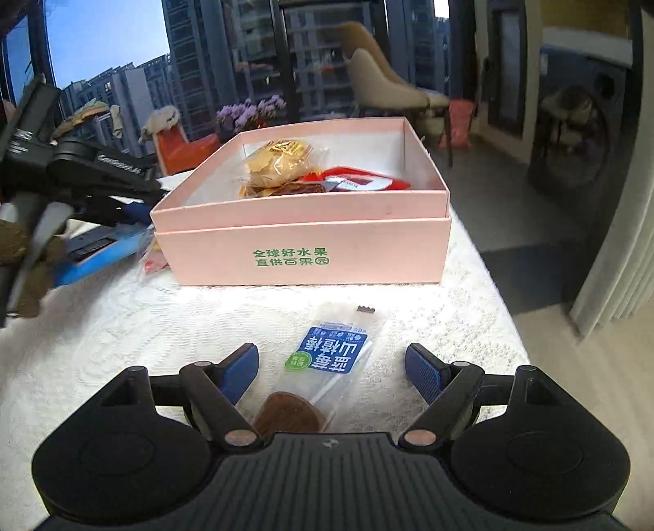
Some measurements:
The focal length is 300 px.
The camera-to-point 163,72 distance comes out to 1.85 m.
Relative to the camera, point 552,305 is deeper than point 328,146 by 0.47 m.
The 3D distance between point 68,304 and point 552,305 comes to 1.16 m.
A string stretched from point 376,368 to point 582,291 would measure 0.89 m.
